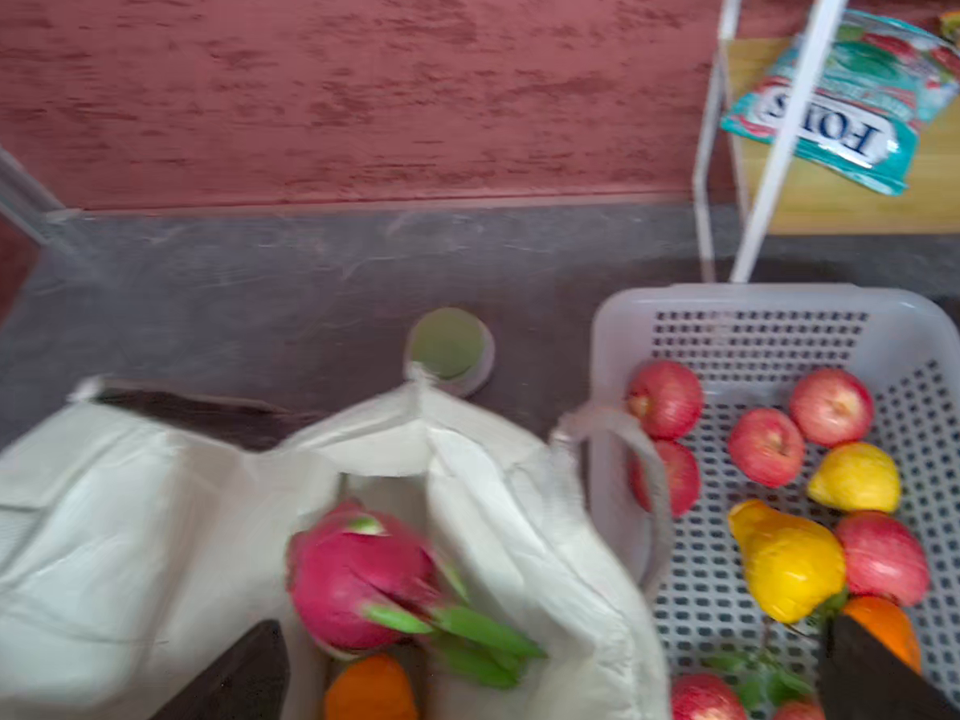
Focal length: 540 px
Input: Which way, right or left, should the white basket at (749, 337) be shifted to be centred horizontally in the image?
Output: left
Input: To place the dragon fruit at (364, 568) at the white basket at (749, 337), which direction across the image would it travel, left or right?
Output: right
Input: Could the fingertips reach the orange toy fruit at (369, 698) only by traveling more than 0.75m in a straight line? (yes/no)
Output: No.
